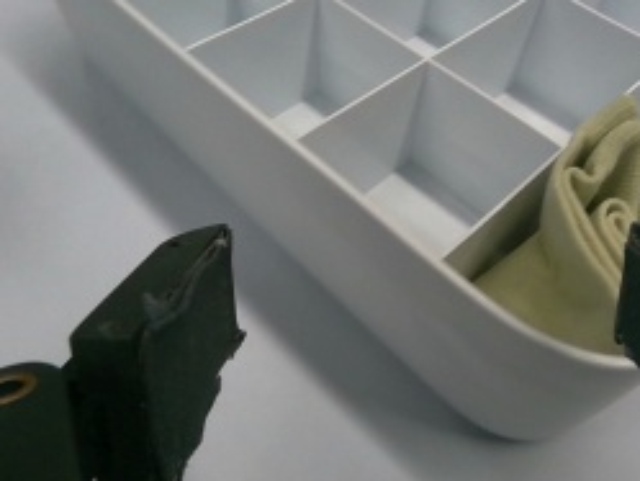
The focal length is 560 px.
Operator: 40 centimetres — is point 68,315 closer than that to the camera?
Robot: yes
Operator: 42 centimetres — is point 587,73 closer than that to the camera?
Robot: yes
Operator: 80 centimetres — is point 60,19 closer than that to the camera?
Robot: yes
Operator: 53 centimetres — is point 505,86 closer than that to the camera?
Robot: yes
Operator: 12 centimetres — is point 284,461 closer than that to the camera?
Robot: no
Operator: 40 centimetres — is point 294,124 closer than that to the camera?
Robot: yes
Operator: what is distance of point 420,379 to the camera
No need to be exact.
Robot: 19 centimetres
